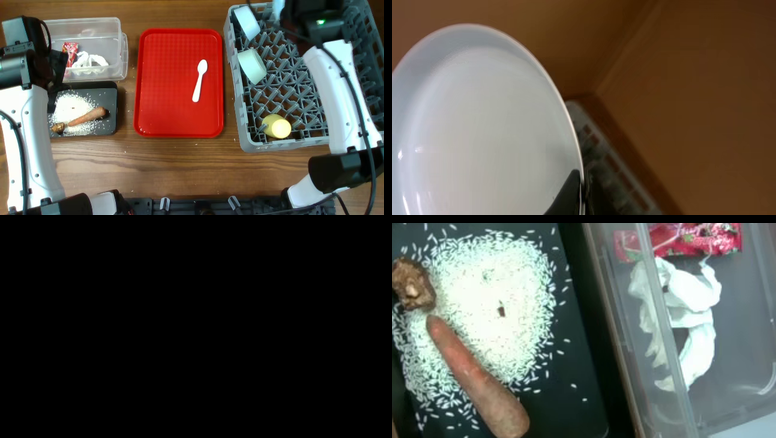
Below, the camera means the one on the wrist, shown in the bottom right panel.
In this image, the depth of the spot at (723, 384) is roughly 418 mm.
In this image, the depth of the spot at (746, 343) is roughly 427 mm.
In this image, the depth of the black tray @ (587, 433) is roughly 374 mm.
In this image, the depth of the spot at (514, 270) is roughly 355 mm.
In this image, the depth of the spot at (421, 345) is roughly 332 mm.
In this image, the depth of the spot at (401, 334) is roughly 328 mm.
